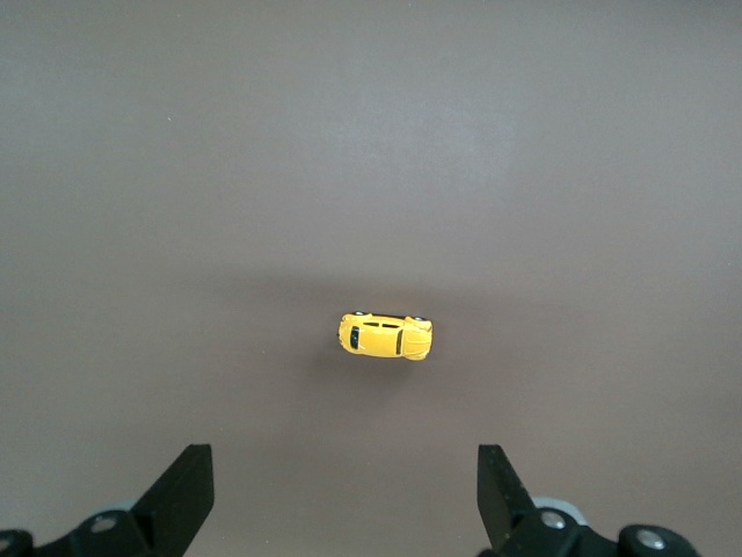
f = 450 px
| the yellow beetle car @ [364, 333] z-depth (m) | 0.49 |
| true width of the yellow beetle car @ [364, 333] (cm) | 5 |
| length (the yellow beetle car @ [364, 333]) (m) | 0.10 |
